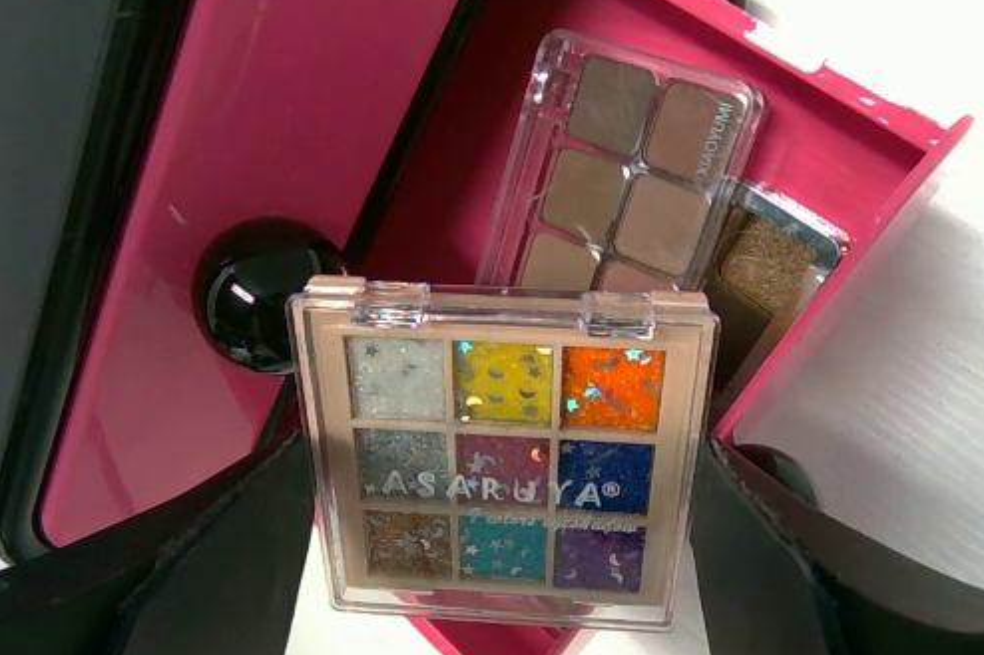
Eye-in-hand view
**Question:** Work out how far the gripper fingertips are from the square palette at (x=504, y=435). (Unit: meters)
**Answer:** 0.009 meters.

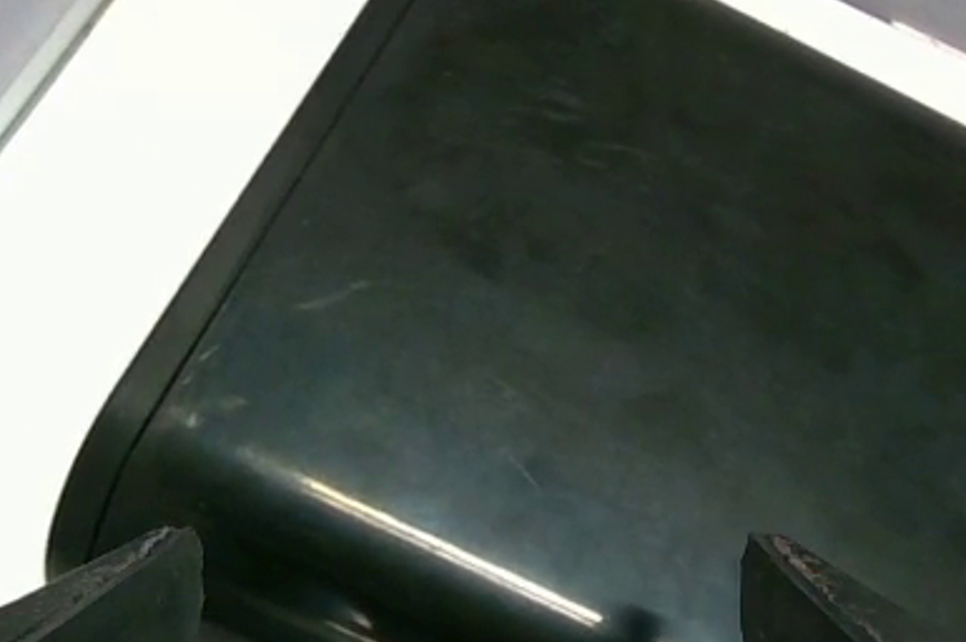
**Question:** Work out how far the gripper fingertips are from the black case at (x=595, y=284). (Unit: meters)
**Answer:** 0.070 meters.

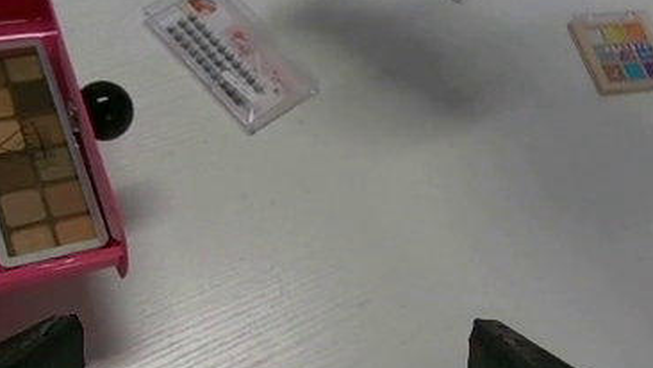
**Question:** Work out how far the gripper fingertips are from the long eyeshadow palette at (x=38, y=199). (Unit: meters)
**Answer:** 0.223 meters.

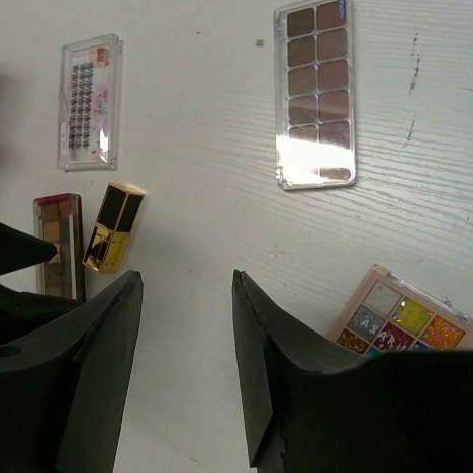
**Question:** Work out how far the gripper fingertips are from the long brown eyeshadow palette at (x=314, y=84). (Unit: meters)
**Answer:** 0.194 meters.

